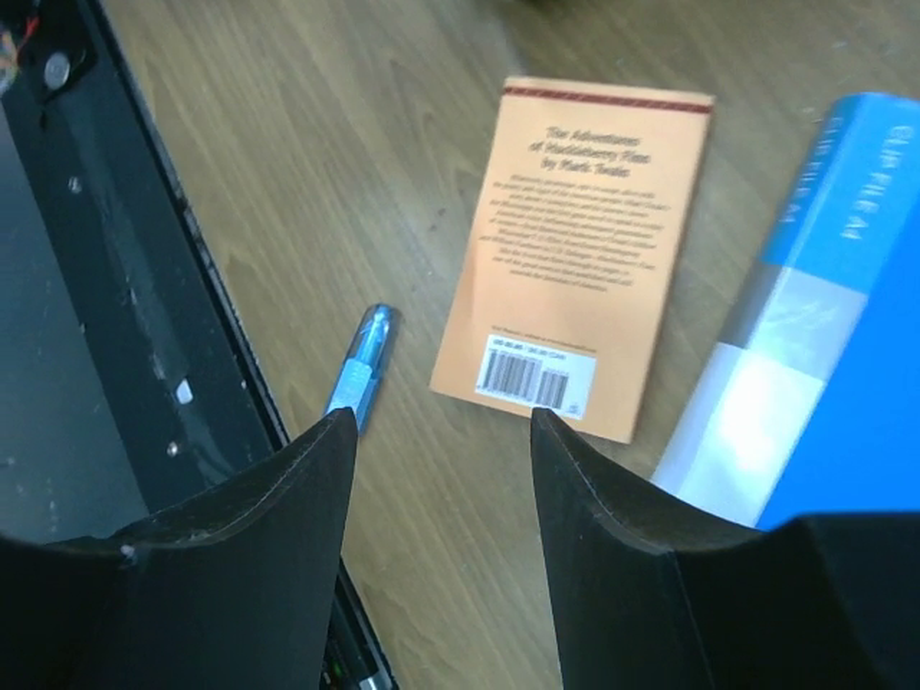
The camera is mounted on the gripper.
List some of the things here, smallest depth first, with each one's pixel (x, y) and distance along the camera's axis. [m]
- blue binder: [805, 400], 0.252 m
- orange paperback book: [587, 190], 0.288 m
- blue marker: [360, 380], 0.342 m
- black metal frame: [191, 403], 0.407 m

